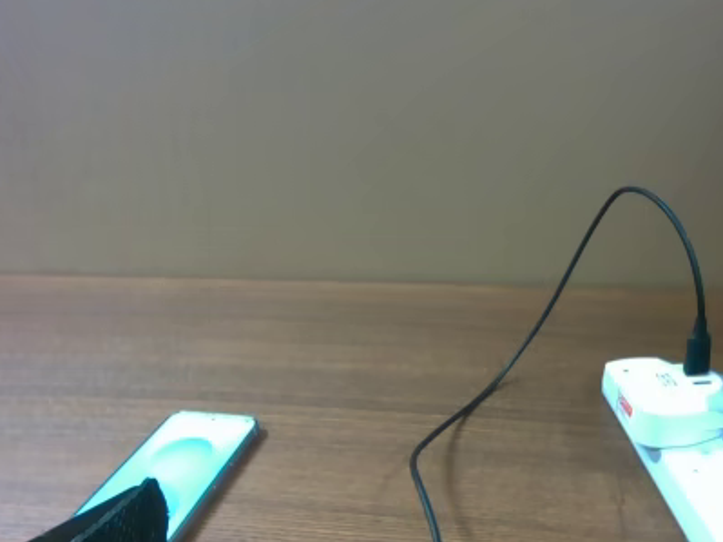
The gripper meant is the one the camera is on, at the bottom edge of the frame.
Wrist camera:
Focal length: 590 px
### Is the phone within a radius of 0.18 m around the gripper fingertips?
no

